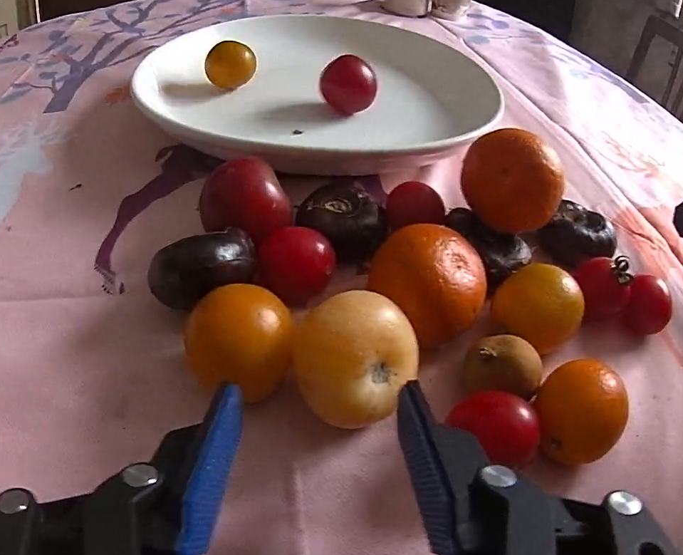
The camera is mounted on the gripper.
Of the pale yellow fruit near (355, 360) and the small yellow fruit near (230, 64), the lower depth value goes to the pale yellow fruit.
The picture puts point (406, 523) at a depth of 117 mm.
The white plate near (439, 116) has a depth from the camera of 295 mm.
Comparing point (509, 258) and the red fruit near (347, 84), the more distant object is the red fruit near (347, 84).
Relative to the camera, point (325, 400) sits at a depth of 126 mm.
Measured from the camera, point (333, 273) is 191 mm away.
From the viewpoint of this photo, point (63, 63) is 366 mm away.
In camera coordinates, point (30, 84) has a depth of 331 mm.
